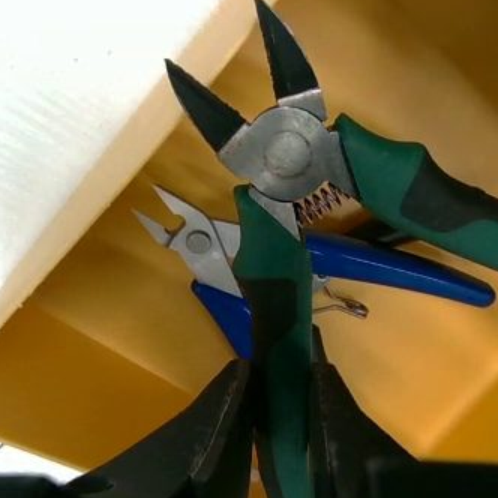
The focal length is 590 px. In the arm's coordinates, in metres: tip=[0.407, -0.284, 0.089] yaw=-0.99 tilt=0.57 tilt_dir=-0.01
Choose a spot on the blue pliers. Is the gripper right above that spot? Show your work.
Blue pliers: at (207, 242)
Where the gripper would land: (278, 375)
Offset right in the picture ≈ -0.006 m
Offset up in the picture ≈ 0.020 m
Picture right, in the arm's axes = (cos(yaw), sin(yaw)) = (cos(-0.99), sin(-0.99)) = (0.549, -0.836)
Picture up, in the arm's axes = (-sin(yaw), cos(yaw)) = (0.836, 0.549)
Move = offset right * picture right + offset up * picture up = -0.006 * (0.549, -0.836) + 0.020 * (0.836, 0.549) = (0.013, 0.016) m
New position = tip + move = (0.407, -0.284) + (0.013, 0.016) = (0.420, -0.268) m
Length of the move = sqrt(0.013^2 + 0.016^2) = 0.021 m
Lined up (within 0.02 m)? 0.021 >= 0.02, so no
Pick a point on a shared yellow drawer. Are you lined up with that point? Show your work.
Shared yellow drawer: at (428, 44)
Where the gripper would land: (278, 375)
Offset right in the picture ≈ 0.070 m
Offset up in the picture ≈ 0.078 m
Picture right, in the arm's axes = (cos(yaw), sin(yaw)) = (cos(-0.99), sin(-0.99)) = (0.549, -0.836)
Picture up, in the arm's axes = (-sin(yaw), cos(yaw)) = (0.836, 0.549)
Move = offset right * picture right + offset up * picture up = 0.070 * (0.549, -0.836) + 0.078 * (0.836, 0.549) = (0.104, -0.016) m
New position = tip + move = (0.407, -0.284) + (0.104, -0.016) = (0.511, -0.300) m
Length of the move = sqrt(0.104^2 + (-0.016)^2) = 0.105 m
Lined up (within 0.02 m)? 0.105 >= 0.02, so no
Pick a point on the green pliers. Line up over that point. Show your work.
Green pliers: at (294, 159)
Where the gripper would land: (278, 375)
Offset right in the picture ≈ -0.001 m
Offset up in the picture ≈ 0.057 m
Picture right, in the arm's axes = (cos(yaw), sin(yaw)) = (cos(-0.99), sin(-0.99)) = (0.549, -0.836)
Picture up, in the arm's axes = (-sin(yaw), cos(yaw)) = (0.836, 0.549)
Move = offset right * picture right + offset up * picture up = -0.001 * (0.549, -0.836) + 0.057 * (0.836, 0.549) = (0.047, 0.032) m
New position = tip + move = (0.407, -0.284) + (0.047, 0.032) = (0.454, -0.252) m
Length of the move = sqrt(0.047^2 + 0.032^2) = 0.057 m
Lined up already (within 0.02 m)? 0.057 >= 0.02, so no
